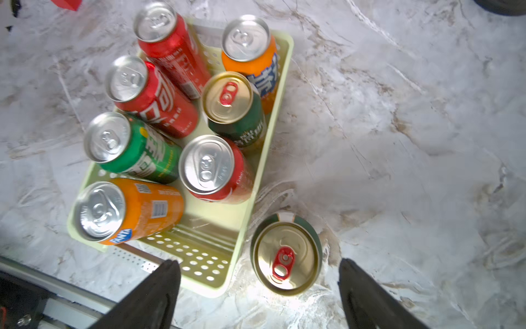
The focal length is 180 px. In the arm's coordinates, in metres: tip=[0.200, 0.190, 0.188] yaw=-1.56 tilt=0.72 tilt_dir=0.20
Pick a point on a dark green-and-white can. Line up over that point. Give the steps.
Dark green-and-white can: pixel (285, 246)
Going straight down, the gripper lands at: (272, 246)
Error right in the image ≈ 0.011 m
Error up in the image ≈ 0.000 m
Image right, in the arm's axes = (cos(yaw), sin(yaw)) = (cos(-1.56), sin(-1.56)) = (0.011, -1.000)
Image up, in the arm's axes = (-sin(yaw), cos(yaw)) = (1.000, 0.011)
Move = error right × image right + error up × image up = 0.011 × (0.011, -1.000) + 0.000 × (1.000, 0.011) = (0.000, -0.011) m
Target = tip + move = (0.200, 0.190) + (0.000, -0.011) = (0.200, 0.179) m
Length of the move = √(0.000² + (-0.011)²) = 0.011 m
Lined up before the move (within 0.02 m)? 0.011 < 0.02, so yes
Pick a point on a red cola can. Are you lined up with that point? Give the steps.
Red cola can: pixel (141, 91)
Going straight down, the gripper lands at: (272, 246)
Error right in the image ≈ -0.143 m
Error up in the image ≈ 0.145 m
Image right, in the arm's axes = (cos(yaw), sin(yaw)) = (cos(-1.56), sin(-1.56)) = (0.011, -1.000)
Image up, in the arm's axes = (-sin(yaw), cos(yaw)) = (1.000, 0.011)
Move = error right × image right + error up × image up = -0.143 × (0.011, -1.000) + 0.145 × (1.000, 0.011) = (0.143, 0.145) m
Target = tip + move = (0.200, 0.190) + (0.143, 0.145) = (0.343, 0.335) m
Length of the move = √(0.143² + 0.145²) = 0.204 m
Lined up (within 0.02 m)? 0.204 ≥ 0.02, so no
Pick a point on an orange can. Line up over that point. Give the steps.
Orange can: pixel (249, 55)
Going straight down, the gripper lands at: (272, 246)
Error right in the image ≈ -0.023 m
Error up in the image ≈ 0.176 m
Image right, in the arm's axes = (cos(yaw), sin(yaw)) = (cos(-1.56), sin(-1.56)) = (0.011, -1.000)
Image up, in the arm's axes = (-sin(yaw), cos(yaw)) = (1.000, 0.011)
Move = error right × image right + error up × image up = -0.023 × (0.011, -1.000) + 0.176 × (1.000, 0.011) = (0.176, 0.025) m
Target = tip + move = (0.200, 0.190) + (0.176, 0.025) = (0.376, 0.215) m
Length of the move = √(0.176² + 0.025²) = 0.178 m
Lined up before the move (within 0.02 m)? 0.178 ≥ 0.02, so no
